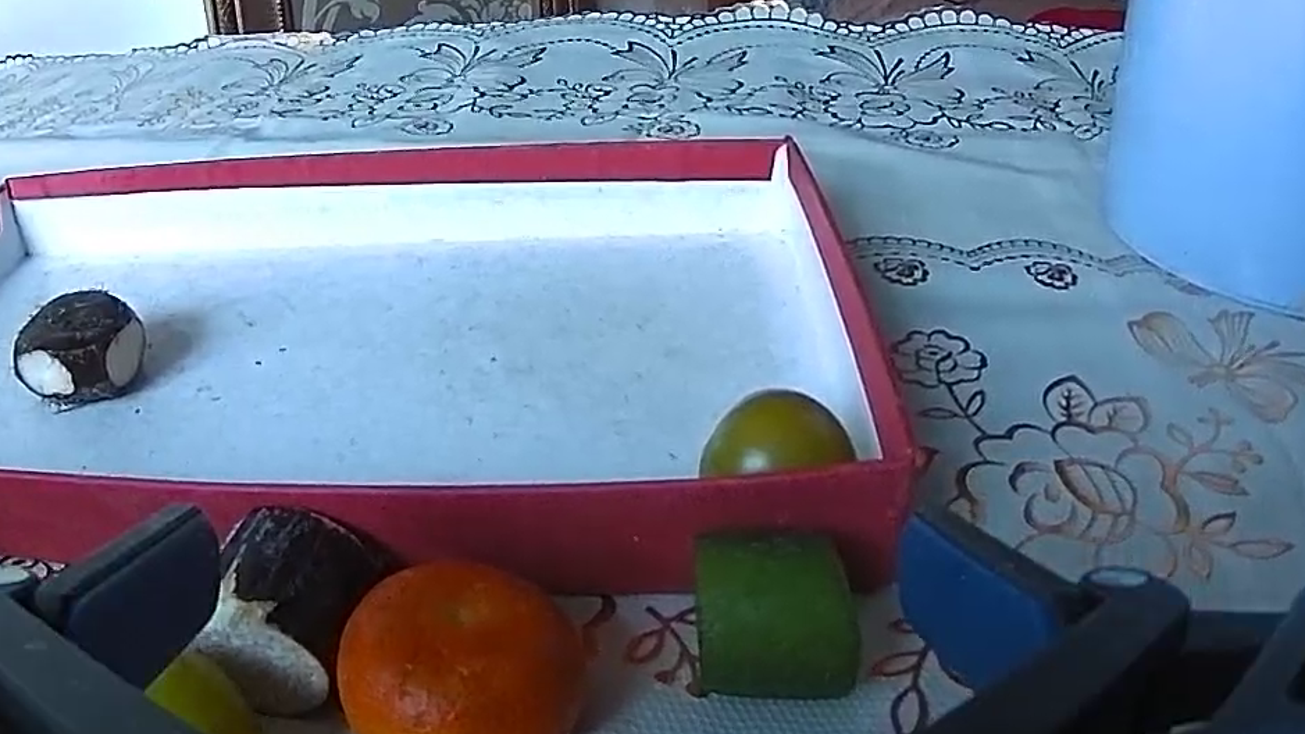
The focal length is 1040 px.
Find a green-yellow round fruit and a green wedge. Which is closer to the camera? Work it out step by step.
Green-yellow round fruit: pixel (777, 433), depth ≈ 21.3 cm
Green wedge: pixel (777, 610), depth ≈ 17.6 cm
Depths: 17.6 < 21.3
Closer to the camera: green wedge
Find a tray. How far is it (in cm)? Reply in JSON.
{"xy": [310, 494], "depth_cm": 20.1}
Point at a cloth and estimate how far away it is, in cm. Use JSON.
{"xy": [1145, 437], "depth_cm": 24.2}
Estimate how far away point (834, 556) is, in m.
0.18
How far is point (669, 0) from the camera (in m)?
1.29
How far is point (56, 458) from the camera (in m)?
0.27
